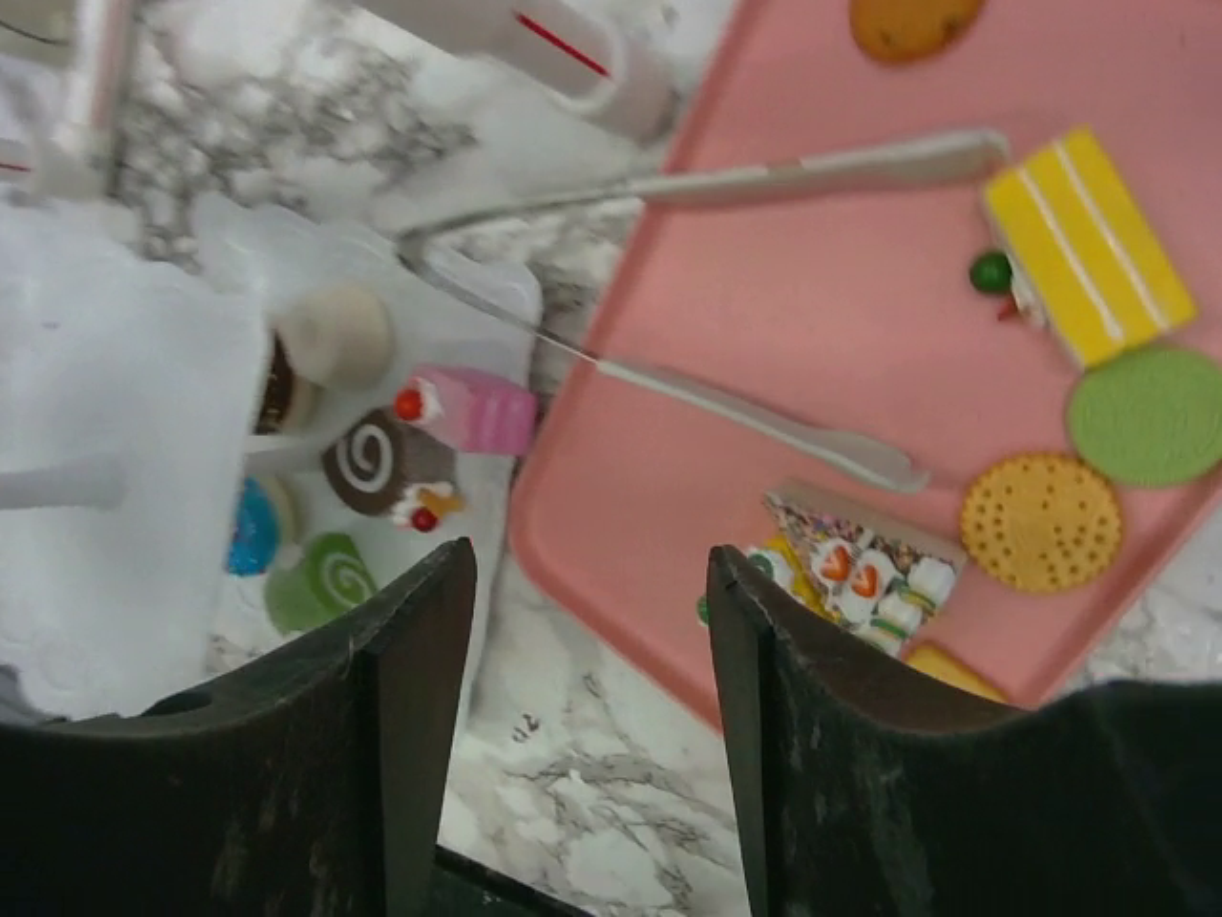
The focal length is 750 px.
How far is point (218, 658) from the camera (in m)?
0.506
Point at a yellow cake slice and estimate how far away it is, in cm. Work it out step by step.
Position in the image: (1096, 276)
Endpoints: (1023, 163), (1131, 346)
Size in pixels = √((1131 - 1023)² + (346 - 163)²) = 212 px
Real size ≈ 6.3 cm
Distance from the camera = focal length × real size / size in pixels = 750 × 6.3 / 212 = 22.3 cm
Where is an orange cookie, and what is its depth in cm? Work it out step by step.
Position in the image: (892, 29)
Endpoints: (852, 32), (965, 32)
Size in pixels = 965 - 852 = 113 px
Real size ≈ 3.7 cm
Distance from the camera = focal length × real size / size in pixels = 750 × 3.7 / 113 = 24.6 cm
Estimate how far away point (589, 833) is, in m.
0.371
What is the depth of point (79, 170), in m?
0.470
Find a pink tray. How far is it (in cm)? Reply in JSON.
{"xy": [833, 310], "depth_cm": 28.0}
